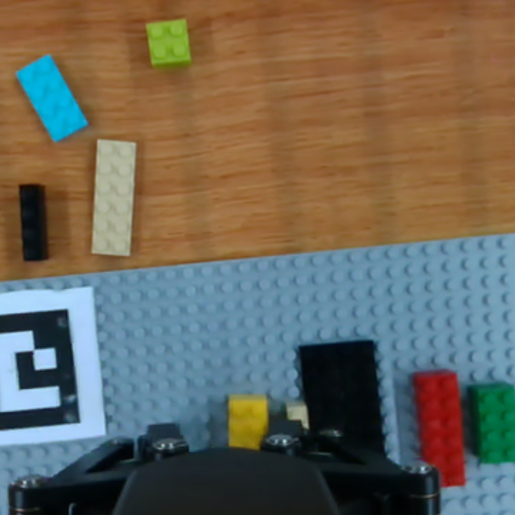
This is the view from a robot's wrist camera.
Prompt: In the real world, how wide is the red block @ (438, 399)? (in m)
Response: 0.017 meters.

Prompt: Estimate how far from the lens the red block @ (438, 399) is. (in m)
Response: 0.273 meters.

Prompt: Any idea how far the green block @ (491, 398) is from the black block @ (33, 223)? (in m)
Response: 0.205 meters.

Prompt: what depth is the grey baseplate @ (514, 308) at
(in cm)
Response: 28.1 centimeters.

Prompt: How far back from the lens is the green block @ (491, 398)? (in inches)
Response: 10.7 inches.

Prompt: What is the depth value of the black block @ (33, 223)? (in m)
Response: 0.268 meters.

